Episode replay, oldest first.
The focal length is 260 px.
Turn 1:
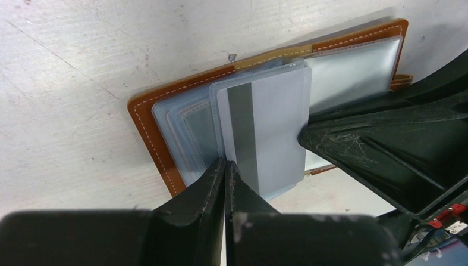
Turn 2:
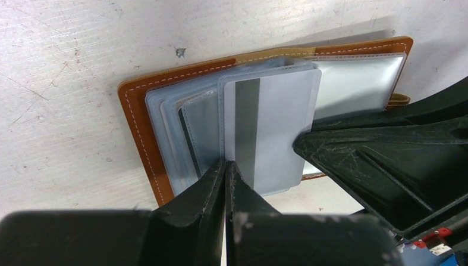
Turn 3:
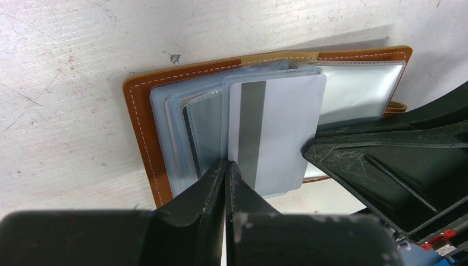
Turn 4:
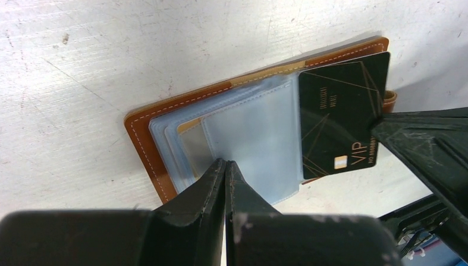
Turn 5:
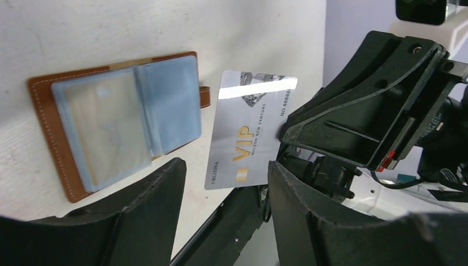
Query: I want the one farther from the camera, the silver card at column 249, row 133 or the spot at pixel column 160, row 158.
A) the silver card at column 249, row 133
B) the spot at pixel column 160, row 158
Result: B
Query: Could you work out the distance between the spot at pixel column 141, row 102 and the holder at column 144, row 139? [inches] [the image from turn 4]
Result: 0.8 inches
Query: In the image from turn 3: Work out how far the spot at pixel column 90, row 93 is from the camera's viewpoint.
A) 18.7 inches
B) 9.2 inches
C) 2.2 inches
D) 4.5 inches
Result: D
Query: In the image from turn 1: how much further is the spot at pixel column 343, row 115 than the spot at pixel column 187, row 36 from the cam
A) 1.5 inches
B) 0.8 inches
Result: A
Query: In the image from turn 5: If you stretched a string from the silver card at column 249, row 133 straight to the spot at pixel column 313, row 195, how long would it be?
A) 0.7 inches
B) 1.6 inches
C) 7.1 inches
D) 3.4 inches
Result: D
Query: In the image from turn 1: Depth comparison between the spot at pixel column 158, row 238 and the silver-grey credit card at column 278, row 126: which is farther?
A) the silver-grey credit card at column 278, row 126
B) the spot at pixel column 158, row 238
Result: A
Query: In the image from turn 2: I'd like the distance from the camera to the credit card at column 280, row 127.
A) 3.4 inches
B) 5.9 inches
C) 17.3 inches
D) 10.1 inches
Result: B
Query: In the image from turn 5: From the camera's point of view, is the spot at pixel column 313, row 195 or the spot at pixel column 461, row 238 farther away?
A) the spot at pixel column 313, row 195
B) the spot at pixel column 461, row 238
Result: A
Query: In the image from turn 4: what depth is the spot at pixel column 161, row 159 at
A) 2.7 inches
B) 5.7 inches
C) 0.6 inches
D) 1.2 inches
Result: B
